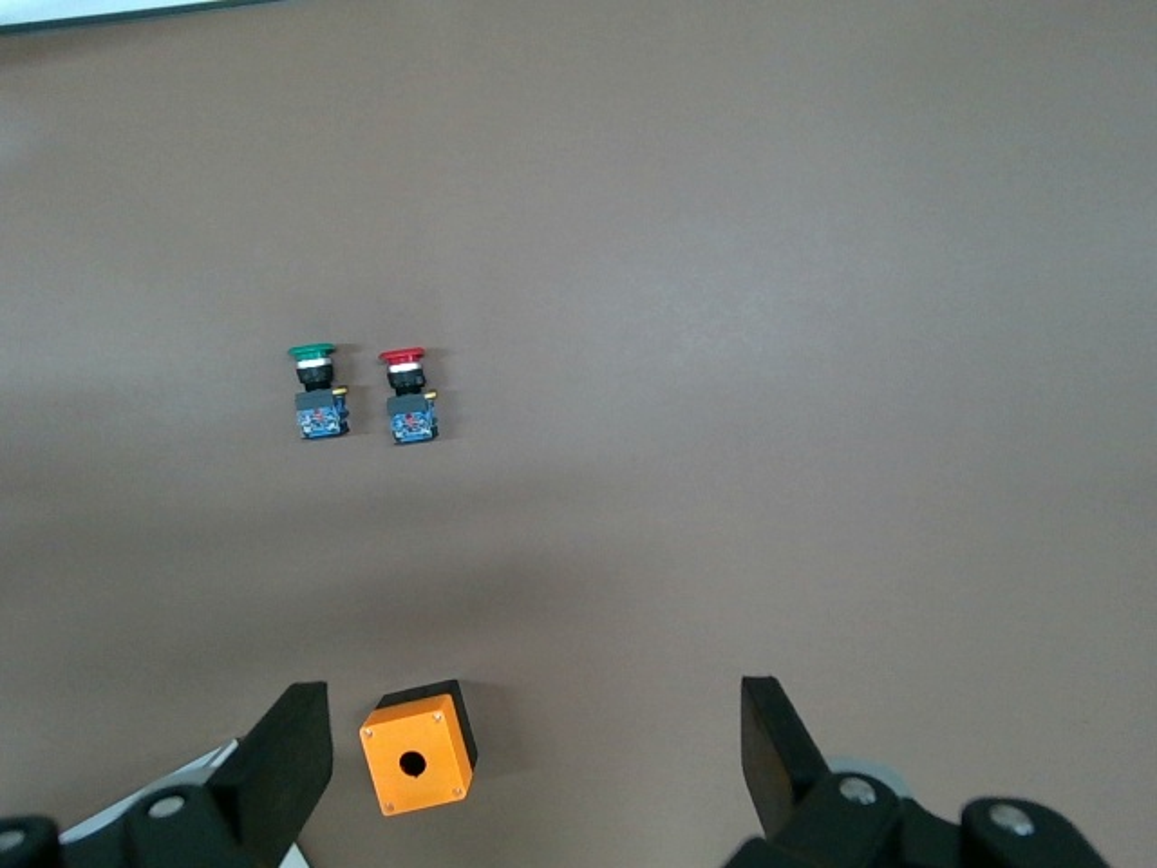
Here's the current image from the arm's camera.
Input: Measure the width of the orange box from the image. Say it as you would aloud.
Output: Three inches
